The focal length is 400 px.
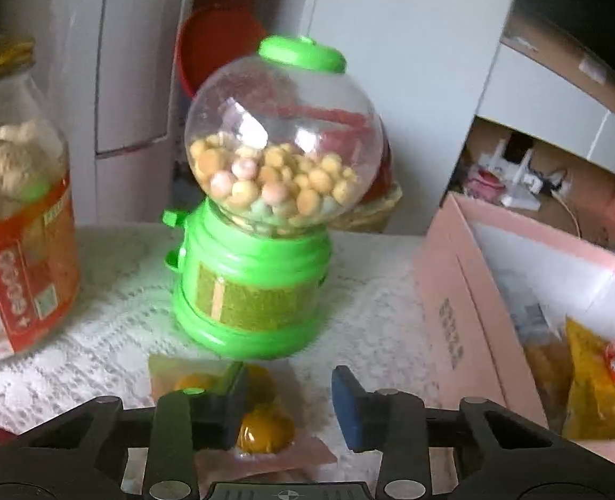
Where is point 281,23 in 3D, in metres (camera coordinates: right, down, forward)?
(-0.047, -0.459, 0.710)

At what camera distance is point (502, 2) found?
0.68 metres

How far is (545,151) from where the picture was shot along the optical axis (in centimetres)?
141.2

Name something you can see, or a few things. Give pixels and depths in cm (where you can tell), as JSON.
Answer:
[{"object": "lace tablecloth", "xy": [114, 289]}, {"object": "pink box", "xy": [461, 309], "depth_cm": 20.5}, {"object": "green candy dispenser", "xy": [265, 193], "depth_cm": 15.1}]

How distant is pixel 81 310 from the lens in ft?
0.62

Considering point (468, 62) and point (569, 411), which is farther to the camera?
point (468, 62)

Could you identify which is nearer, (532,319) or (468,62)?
(532,319)

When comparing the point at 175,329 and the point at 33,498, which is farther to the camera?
the point at 175,329

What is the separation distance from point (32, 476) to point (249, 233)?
0.14 metres

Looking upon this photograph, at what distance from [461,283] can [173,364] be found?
0.16 m

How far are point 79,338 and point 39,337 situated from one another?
0.02 metres

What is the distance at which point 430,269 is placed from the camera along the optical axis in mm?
266

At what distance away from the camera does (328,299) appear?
24.8 centimetres

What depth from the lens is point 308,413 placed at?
17.6 centimetres

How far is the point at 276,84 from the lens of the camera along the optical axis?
0.470ft

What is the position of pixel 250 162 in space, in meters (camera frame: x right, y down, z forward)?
(-0.021, -0.033, 0.148)

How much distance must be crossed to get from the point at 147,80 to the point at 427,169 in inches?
25.82

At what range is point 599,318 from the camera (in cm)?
29.4
